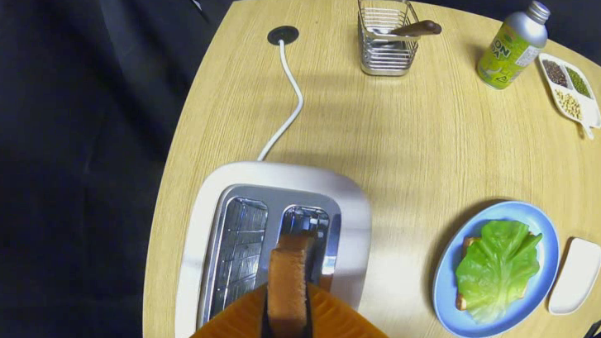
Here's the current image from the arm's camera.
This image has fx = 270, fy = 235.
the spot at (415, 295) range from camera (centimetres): 28.0
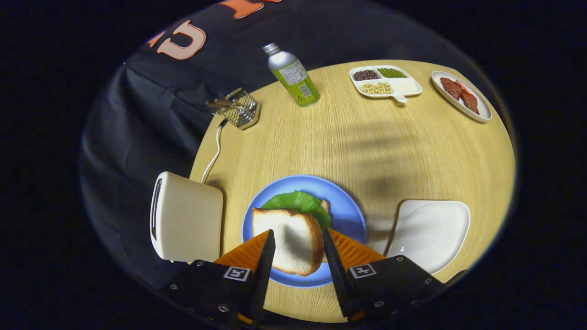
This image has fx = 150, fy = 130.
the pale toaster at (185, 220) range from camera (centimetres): 22.1
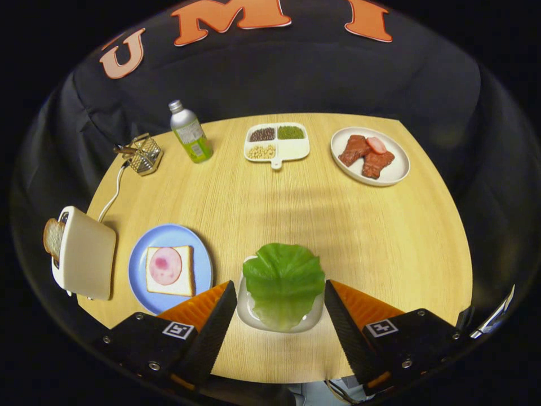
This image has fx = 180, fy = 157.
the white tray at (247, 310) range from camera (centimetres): 24.4
